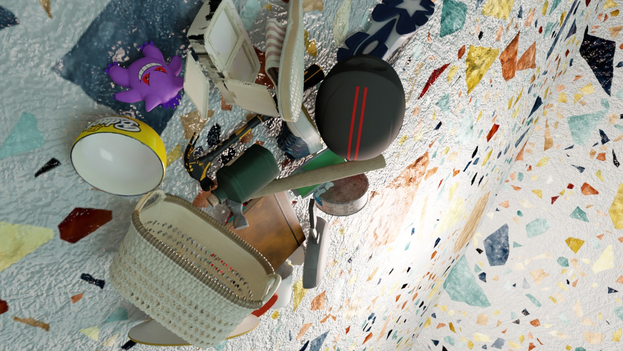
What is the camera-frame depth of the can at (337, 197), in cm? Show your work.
Edges: (314, 198), (368, 184)
Real size across the line of sight ≈ 13.1 cm
Apparent size = √((368 - 314)² + (198 - 184)²) = 56 px
Focal length ≈ 450 px
Distance = focal length × real size / apparent size = 450 × 13.1 / 56 = 105.3 cm
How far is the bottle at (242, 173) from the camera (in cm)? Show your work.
Edges: (216, 197), (273, 155)
Real size across the line of sight ≈ 12.3 cm
Apparent size = √((273 - 216)² + (197 - 155)²) = 71 px
Distance = focal length × real size / apparent size = 450 × 12.3 / 71 = 78.0 cm
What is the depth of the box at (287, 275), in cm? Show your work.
Edges: (303, 242), (280, 308)
Real size across the line of sight ≈ 16.9 cm
Apparent size = √((303 - 280)² + (308 - 242)²) = 70 px
Distance = focal length × real size / apparent size = 450 × 16.9 / 70 = 108.6 cm
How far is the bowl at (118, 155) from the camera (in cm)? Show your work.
Edges: (70, 155), (166, 156)
Real size across the line of sight ≈ 13.1 cm
Apparent size = √((166 - 70)² + (156 - 155)²) = 96 px
Distance = focal length × real size / apparent size = 450 × 13.1 / 96 = 61.4 cm
